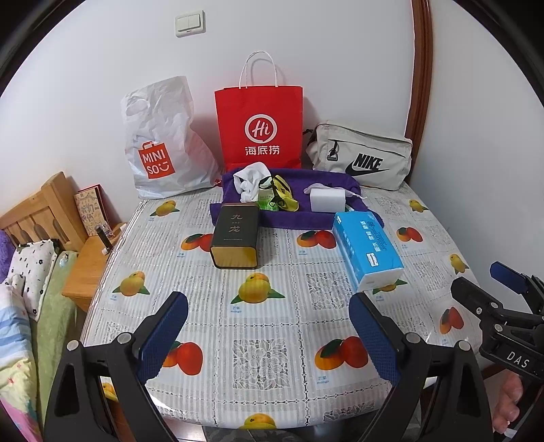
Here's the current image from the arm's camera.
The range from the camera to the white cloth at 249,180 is 51 centimeters.
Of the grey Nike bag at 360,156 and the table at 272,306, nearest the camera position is the table.
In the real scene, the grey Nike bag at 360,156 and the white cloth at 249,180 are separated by 33 centimeters, point to point.
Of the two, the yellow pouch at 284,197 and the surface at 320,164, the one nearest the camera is the yellow pouch at 284,197.
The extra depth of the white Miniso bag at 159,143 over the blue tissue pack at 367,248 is 8 centimeters.
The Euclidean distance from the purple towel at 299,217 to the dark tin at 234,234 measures 15 centimeters.
